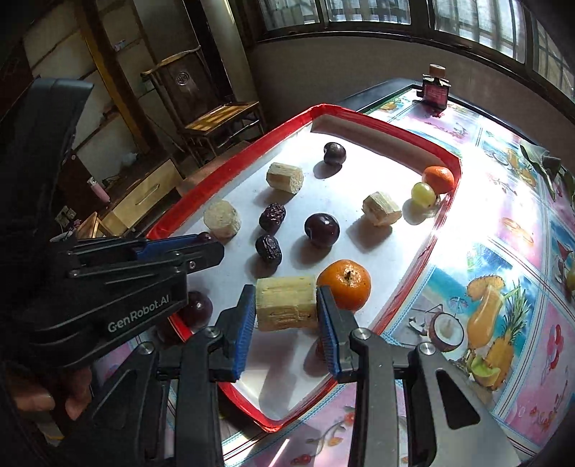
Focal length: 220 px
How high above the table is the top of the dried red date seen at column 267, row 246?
It reaches 23 mm.
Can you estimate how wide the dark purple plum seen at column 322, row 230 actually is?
roughly 27 mm
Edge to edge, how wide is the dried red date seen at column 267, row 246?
Maybe 17 mm.
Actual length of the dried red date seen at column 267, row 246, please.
About 27 mm, I think.
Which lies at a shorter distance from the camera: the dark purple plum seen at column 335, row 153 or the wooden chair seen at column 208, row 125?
That's the dark purple plum.
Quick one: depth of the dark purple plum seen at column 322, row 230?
The dark purple plum seen at column 322, row 230 sits about 165 mm away.
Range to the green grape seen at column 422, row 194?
Looks like 170 mm.
